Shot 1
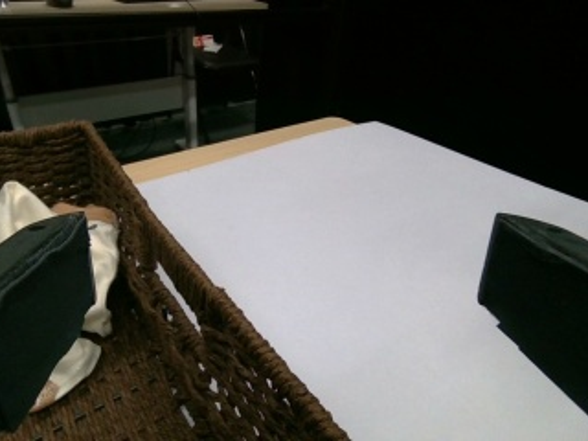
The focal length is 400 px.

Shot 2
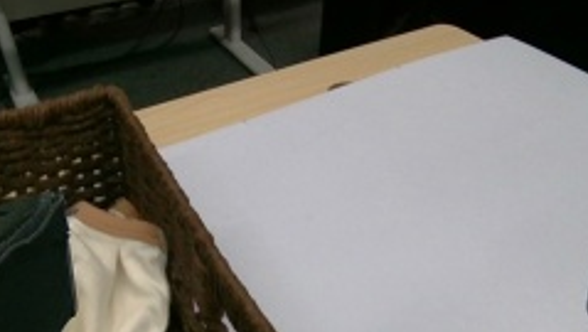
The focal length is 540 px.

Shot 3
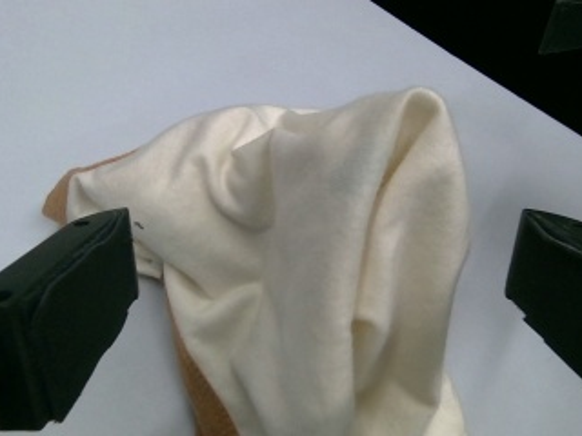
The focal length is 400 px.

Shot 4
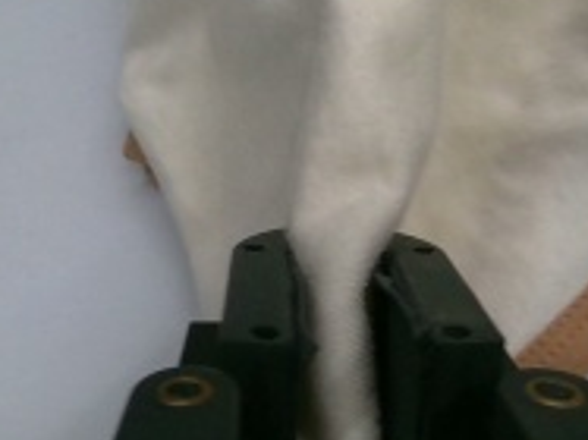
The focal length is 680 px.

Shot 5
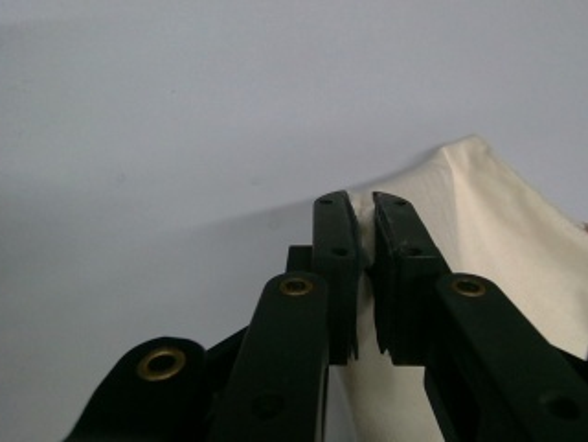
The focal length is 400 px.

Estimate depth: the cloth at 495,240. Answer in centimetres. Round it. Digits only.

15

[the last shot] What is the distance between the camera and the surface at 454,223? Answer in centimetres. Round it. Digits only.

16

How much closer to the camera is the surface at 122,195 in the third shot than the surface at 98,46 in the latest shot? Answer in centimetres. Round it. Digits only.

5

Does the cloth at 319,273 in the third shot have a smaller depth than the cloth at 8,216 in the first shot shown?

yes

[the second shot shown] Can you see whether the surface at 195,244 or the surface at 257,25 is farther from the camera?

surface at 257,25

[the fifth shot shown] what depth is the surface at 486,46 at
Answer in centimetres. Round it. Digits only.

22

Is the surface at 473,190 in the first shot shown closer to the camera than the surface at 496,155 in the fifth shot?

no

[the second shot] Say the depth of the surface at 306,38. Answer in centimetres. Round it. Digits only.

208

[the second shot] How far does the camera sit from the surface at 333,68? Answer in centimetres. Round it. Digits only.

66

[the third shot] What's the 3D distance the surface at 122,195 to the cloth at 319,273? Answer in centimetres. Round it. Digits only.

8

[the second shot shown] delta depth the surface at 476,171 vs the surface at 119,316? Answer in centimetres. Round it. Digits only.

20

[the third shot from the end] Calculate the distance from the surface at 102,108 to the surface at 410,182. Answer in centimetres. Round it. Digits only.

18

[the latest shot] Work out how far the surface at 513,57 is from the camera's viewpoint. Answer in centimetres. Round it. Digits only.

22

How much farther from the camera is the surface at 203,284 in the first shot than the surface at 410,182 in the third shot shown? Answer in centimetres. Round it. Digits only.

11

